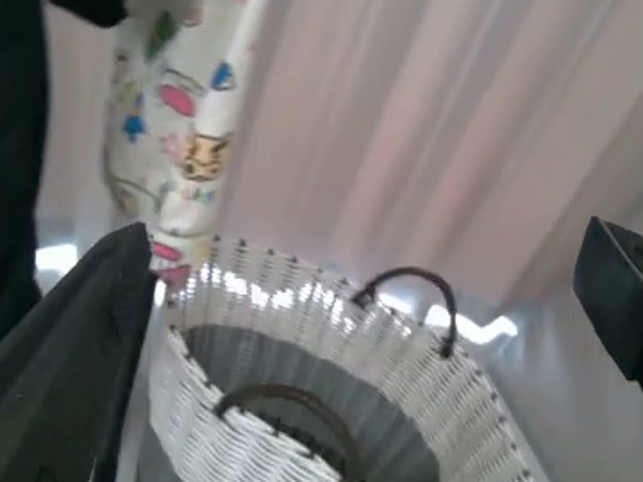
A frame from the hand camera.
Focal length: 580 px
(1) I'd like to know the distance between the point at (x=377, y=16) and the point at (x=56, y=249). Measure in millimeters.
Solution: About 831 millimeters.
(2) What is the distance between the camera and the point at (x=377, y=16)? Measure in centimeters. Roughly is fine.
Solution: Looks like 111 centimeters.
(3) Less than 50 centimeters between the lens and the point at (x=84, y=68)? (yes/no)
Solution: no
